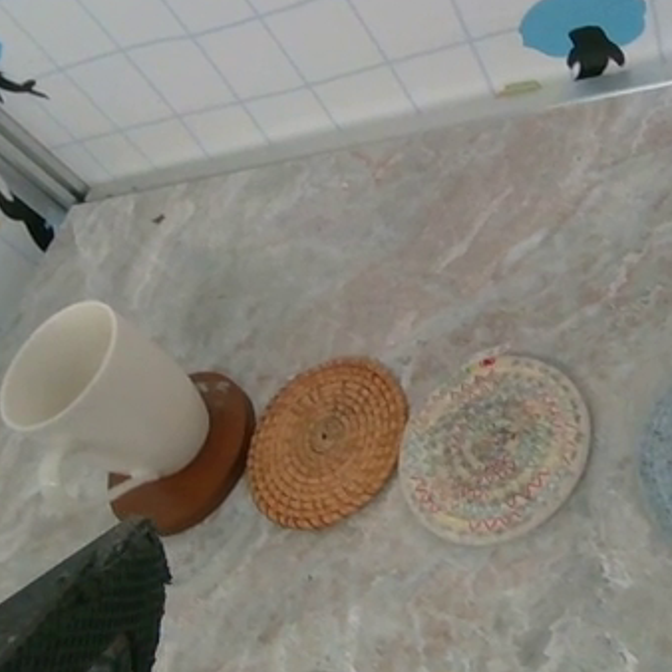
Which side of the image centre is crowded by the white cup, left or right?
left
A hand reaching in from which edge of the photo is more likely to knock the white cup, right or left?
left
